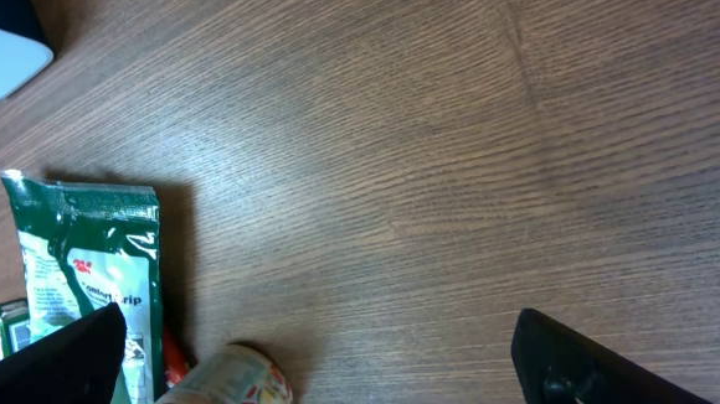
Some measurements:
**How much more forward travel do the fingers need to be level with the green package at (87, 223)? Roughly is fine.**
About 6 inches along the axis.

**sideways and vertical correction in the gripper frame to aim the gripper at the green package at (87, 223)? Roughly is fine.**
Go 6 inches left and 2 inches down.

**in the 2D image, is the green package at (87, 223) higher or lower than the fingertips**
In the 2D image, the green package at (87, 223) appears higher than the fingertips.

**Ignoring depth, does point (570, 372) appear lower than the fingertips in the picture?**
Yes.

